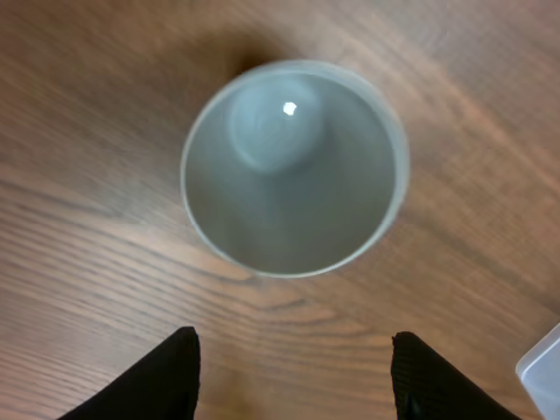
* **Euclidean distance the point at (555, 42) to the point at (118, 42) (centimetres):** 23
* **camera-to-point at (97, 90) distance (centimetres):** 19
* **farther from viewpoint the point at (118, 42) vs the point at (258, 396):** point at (258, 396)
